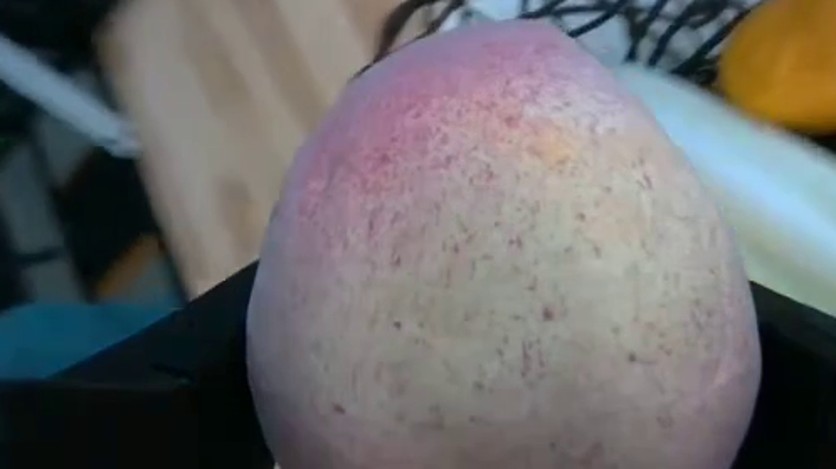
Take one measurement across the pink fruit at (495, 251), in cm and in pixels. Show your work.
Real span ≈ 6.0 cm
Endpoints: (263, 251), (735, 251)
Span in pixels = 735 - 263 = 472 px
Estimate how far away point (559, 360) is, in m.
0.058
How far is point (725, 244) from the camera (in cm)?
6.9
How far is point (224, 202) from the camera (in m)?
0.415
